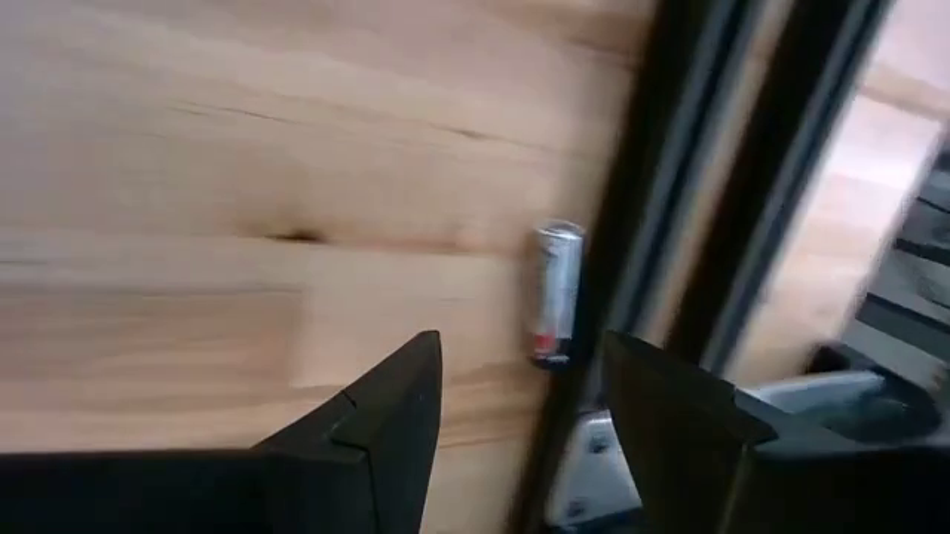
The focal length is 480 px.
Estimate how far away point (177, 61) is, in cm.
10.5
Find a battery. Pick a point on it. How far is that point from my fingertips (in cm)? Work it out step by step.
Where the fingertips would meet: at (530, 351), depth: about 10.9 cm
Battery: at (558, 235), depth: about 16.3 cm
Ahead = object depth - fingertip depth = 16.3 - 10.9 = 5.4 cm
Right of the fingertips: about 1.5 cm
Down from the fingertips: about -3.0 cm
Total distance = sqrt(ahead^2 + right^2 + down^2) = sqrt(5.4^2 + 1.5^2 + (-3.0)^2) = 6.4 cm
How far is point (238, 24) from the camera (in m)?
0.11
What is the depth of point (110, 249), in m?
0.11
